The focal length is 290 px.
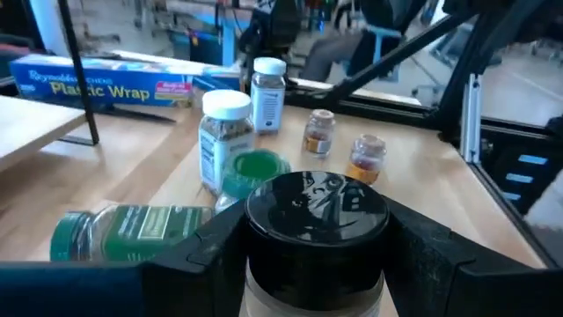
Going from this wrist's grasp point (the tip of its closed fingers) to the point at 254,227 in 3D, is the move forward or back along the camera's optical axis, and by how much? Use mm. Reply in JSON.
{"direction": "back", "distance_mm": 30}

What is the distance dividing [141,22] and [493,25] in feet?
12.519

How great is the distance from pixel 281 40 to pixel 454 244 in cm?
48.5

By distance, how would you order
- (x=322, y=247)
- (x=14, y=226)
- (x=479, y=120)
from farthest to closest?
(x=479, y=120)
(x=14, y=226)
(x=322, y=247)

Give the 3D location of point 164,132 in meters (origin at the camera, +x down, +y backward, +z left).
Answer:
(-0.041, -0.413, 0.172)

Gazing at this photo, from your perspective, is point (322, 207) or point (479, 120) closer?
point (322, 207)

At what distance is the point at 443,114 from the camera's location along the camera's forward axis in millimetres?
520

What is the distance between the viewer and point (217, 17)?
2050mm

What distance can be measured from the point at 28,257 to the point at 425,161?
0.479m

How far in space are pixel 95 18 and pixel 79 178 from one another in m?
4.073

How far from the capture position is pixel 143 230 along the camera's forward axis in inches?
8.15

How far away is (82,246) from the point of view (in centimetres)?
19.7

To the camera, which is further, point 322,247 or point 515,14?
point 515,14

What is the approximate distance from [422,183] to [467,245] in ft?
1.150

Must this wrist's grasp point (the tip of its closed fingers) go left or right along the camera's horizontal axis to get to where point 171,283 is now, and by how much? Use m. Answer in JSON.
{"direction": "left", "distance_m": 0.028}

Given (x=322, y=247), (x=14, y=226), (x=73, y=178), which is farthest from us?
(x=73, y=178)

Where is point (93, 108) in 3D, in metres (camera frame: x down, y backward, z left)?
(-0.081, -0.439, 0.296)

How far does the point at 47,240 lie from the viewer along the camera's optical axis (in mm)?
238

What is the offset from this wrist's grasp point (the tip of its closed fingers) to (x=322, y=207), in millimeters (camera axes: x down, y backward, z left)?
(-5, 23, -2)

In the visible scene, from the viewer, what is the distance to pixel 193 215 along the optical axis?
0.743ft

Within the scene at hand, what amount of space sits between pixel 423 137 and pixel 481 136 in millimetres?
126

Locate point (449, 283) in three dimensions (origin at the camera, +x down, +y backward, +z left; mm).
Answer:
(27, -62, -36)

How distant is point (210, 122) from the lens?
0.266 meters

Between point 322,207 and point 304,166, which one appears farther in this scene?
point 304,166

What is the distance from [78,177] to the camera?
0.309 m

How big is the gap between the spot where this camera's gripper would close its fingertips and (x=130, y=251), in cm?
15.7

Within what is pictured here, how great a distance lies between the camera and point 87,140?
36.9 centimetres
